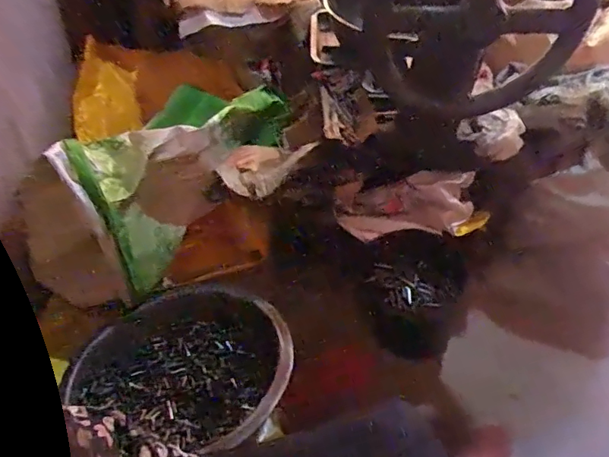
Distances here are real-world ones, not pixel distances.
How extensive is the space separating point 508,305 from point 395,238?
0.302 m

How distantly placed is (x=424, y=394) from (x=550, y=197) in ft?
1.623

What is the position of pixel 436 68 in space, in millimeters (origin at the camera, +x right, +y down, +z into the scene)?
(254, -308, 964)

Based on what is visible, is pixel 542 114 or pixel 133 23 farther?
pixel 133 23

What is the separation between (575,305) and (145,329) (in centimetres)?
91.5

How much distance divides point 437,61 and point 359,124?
187 millimetres

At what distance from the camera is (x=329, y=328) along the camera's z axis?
3.783 feet

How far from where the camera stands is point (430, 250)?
3.547 ft

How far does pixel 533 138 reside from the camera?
1.025 metres

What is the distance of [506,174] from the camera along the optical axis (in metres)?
1.052

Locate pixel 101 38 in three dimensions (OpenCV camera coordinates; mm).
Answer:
(-487, -456, 1199)

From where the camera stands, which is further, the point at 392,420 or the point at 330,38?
the point at 330,38

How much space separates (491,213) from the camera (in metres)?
1.084

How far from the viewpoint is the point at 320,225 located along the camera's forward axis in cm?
112.7

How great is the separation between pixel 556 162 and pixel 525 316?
1.149ft

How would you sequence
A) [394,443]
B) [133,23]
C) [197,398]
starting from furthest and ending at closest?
[133,23] → [394,443] → [197,398]

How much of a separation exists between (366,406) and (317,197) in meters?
0.469

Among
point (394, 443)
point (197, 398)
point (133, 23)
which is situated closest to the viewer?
point (197, 398)

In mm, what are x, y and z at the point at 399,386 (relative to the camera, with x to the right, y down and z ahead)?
(207, 343, 1089)

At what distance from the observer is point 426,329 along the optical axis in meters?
1.097

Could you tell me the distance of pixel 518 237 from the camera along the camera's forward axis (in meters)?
1.089

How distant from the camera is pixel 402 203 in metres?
1.069
